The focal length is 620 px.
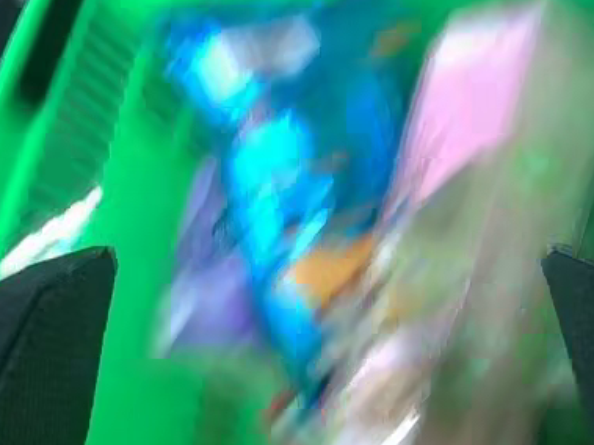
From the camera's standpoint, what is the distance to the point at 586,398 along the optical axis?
0.093m

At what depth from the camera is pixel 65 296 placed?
81mm

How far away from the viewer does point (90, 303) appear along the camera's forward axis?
0.092 meters

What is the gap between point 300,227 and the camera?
0.236 meters

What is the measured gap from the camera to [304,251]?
0.761ft
